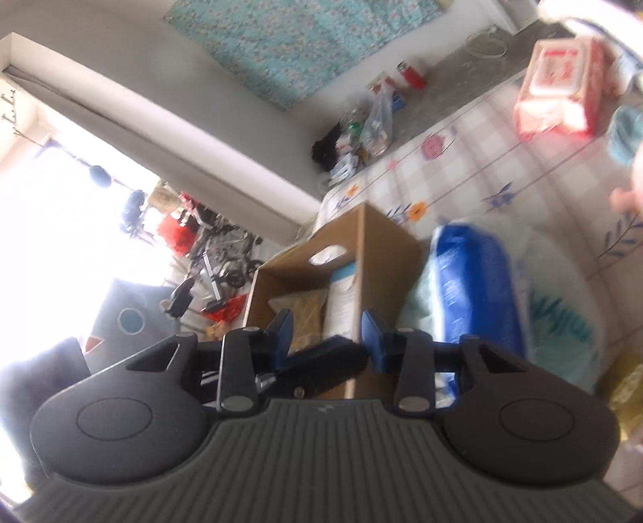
1. Taking the point at (526,201) as the closer one, how much farther is the point at (236,75) in inches?
53.0
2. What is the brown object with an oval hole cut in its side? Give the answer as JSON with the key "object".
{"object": "cardboard box"}
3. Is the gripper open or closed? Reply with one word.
Open
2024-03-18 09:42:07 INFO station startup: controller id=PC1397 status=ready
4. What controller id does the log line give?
PC1397
5. How much farther than the blue plastic pack at (474,290) is the point at (326,58) from the camera in inches?
53.2
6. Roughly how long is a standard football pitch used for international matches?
About 100 to 110 metres
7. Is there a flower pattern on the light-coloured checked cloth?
Yes, the checked cloth has flowers on it.
8. Estimate depth: the cardboard box at (386,241). Report lengths in inches.
14.8
